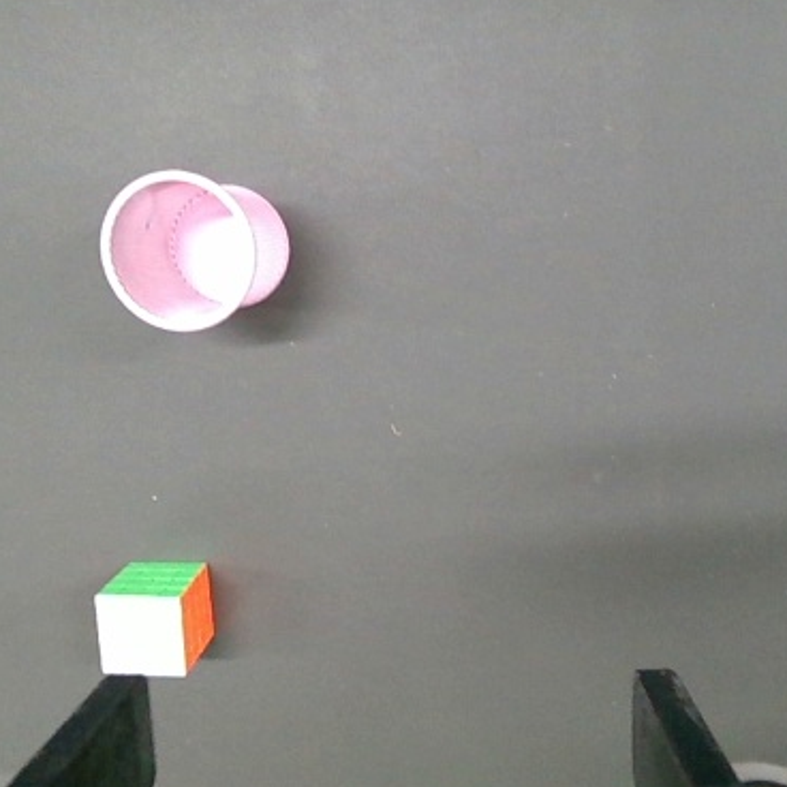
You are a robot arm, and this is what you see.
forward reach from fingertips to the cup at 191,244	38.7 cm.
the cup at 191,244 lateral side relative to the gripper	Left.
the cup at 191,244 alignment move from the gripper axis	Left by 15.7 cm, up by 13.8 cm.
